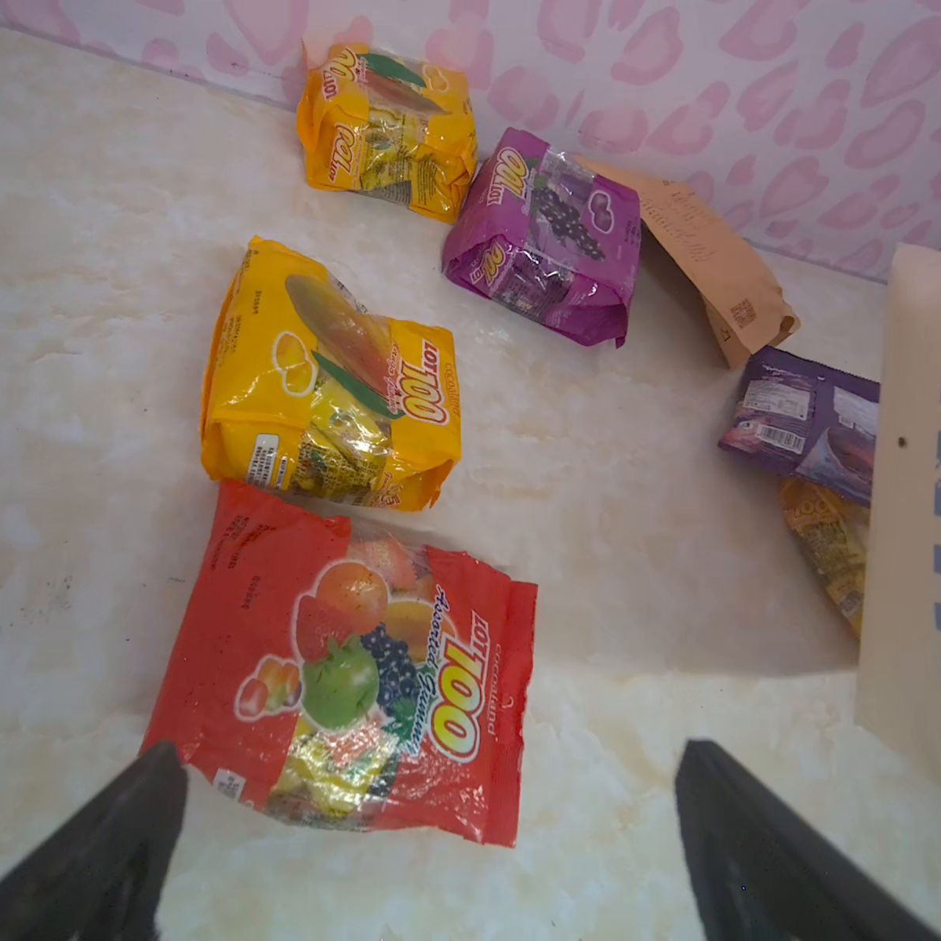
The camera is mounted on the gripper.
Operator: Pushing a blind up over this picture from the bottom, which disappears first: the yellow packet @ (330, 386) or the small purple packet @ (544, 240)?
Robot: The yellow packet
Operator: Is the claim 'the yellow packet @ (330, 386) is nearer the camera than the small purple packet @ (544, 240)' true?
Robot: Yes
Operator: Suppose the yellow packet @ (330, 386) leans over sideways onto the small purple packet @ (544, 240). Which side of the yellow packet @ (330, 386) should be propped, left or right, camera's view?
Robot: Right
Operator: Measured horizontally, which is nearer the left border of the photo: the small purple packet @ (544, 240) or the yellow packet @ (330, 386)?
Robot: The yellow packet
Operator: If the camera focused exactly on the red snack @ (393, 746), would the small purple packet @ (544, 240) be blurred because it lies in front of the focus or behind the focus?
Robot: Behind the focus
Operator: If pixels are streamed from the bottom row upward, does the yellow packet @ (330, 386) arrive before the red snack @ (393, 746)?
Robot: No
